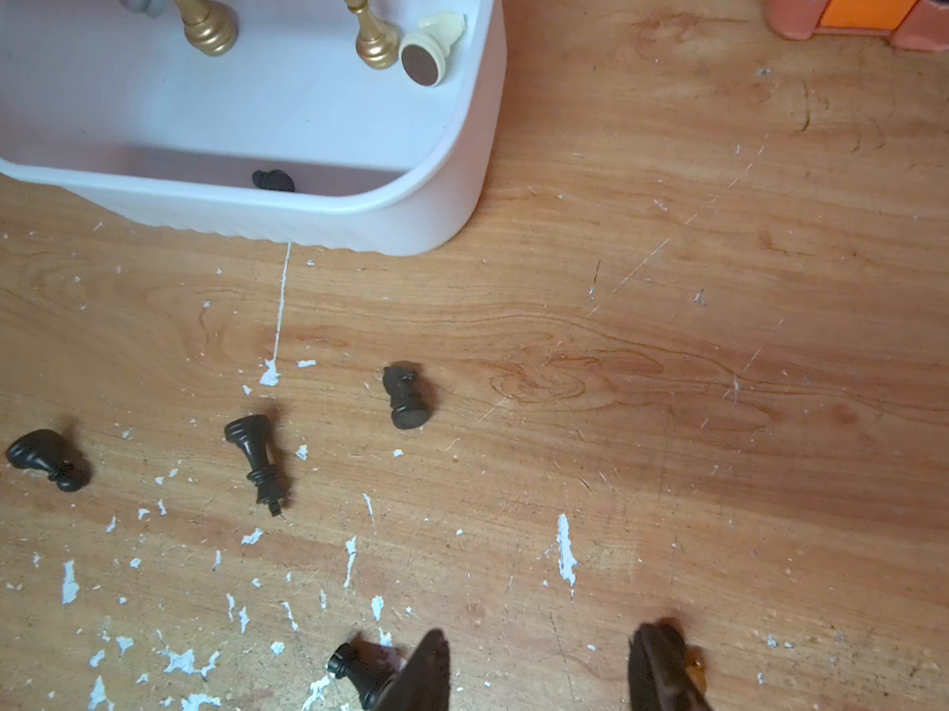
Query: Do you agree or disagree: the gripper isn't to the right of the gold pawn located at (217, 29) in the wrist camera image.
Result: disagree
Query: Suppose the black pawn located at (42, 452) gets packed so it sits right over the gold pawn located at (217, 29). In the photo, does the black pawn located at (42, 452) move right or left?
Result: right
